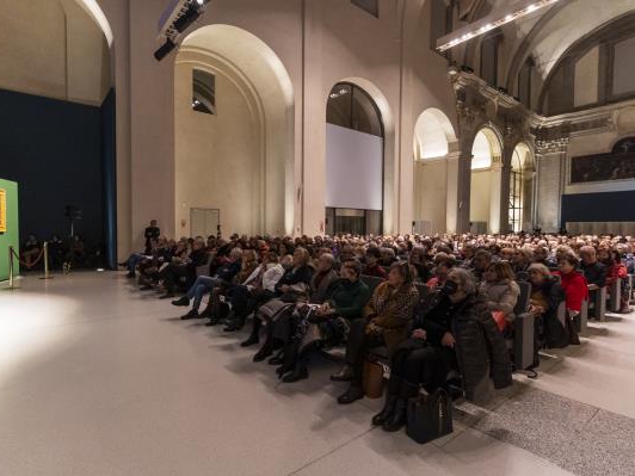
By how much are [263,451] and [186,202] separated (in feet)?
43.0

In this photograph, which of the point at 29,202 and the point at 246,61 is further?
the point at 246,61

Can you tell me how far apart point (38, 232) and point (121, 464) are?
1266cm

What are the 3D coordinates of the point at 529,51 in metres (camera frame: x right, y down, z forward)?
(14.16, -12.47, 24.55)

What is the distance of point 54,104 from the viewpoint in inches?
474

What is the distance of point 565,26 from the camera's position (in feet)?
80.1

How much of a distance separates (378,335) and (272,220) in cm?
1227

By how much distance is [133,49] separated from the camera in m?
10.2

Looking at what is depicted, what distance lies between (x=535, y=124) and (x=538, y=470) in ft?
101

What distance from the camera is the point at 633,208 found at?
2359cm

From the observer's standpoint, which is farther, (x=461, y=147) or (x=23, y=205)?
(x=461, y=147)

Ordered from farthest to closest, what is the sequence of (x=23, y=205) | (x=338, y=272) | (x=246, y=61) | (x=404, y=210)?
(x=404, y=210) → (x=246, y=61) → (x=23, y=205) → (x=338, y=272)

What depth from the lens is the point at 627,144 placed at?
23959mm

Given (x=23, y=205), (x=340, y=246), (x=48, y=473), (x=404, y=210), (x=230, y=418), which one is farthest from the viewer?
(x=404, y=210)

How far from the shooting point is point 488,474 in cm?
220

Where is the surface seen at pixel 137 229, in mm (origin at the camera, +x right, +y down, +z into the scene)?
(-5278, -247, 10454)

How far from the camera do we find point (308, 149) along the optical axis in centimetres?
1434

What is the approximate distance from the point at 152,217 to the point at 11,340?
6551mm

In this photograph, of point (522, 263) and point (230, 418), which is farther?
point (522, 263)

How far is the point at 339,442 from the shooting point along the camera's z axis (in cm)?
250

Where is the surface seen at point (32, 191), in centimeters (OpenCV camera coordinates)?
(-942, -154, 1169)

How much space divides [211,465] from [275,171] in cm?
1354

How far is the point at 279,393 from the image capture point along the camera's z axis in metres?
3.23
